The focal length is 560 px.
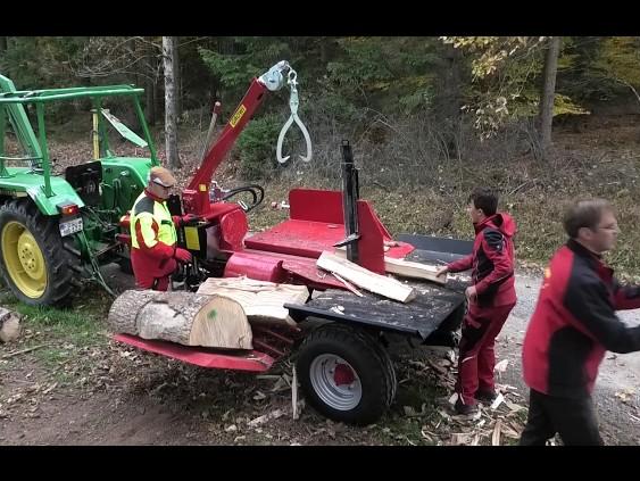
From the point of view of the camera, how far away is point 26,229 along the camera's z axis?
237 inches

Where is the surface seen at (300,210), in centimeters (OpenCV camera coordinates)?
(-20, -30, 567)

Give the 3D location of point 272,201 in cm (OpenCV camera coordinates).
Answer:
(-93, -75, 1086)

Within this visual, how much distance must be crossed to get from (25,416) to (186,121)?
14180 millimetres

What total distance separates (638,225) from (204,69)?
13.6m

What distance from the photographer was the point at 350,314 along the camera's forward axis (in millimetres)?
3813

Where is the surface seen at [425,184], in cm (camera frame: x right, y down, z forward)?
(199, -105, 1060)

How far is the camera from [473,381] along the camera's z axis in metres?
4.14

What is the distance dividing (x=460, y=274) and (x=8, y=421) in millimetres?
3741

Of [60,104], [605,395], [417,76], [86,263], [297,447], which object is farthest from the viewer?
[60,104]

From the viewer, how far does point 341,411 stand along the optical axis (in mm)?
4007

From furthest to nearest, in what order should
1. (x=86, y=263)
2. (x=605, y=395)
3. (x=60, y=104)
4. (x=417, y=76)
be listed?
(x=60, y=104) > (x=417, y=76) > (x=86, y=263) > (x=605, y=395)

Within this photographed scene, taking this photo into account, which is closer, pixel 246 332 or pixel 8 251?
pixel 246 332

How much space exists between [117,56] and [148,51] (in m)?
0.97

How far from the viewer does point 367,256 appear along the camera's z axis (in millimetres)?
4630

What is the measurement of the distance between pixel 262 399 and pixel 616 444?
258cm

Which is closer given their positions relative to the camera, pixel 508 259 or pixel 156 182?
pixel 508 259

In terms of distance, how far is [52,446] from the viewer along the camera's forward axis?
3862 mm

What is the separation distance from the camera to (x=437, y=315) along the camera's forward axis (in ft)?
12.6

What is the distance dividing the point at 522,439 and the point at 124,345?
12.3 ft

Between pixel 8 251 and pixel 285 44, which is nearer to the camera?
pixel 8 251

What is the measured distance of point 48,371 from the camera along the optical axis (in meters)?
4.88

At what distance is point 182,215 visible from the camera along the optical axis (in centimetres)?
557
